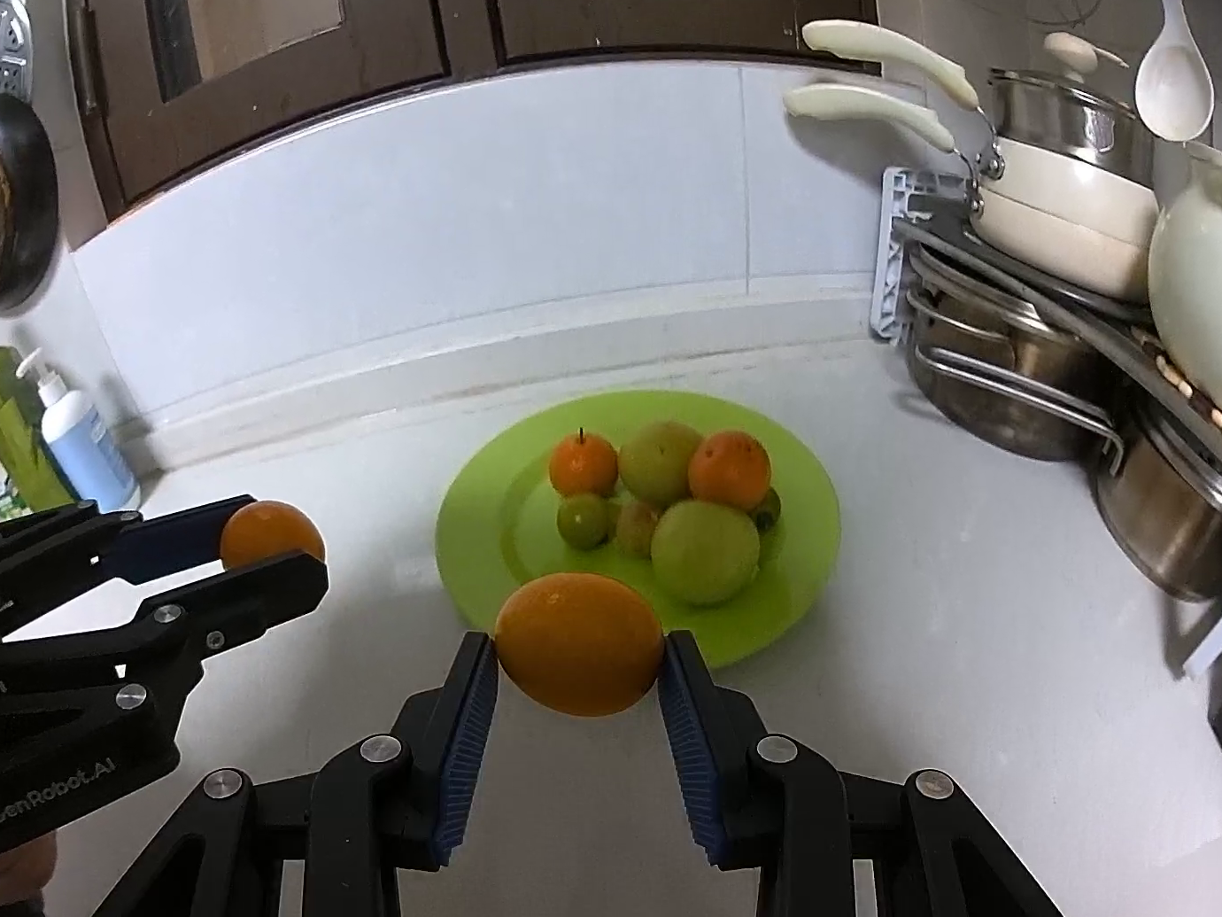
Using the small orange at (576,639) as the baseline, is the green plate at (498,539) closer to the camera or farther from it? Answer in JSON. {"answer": "farther"}
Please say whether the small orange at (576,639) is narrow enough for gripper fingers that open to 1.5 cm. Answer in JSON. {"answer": false}
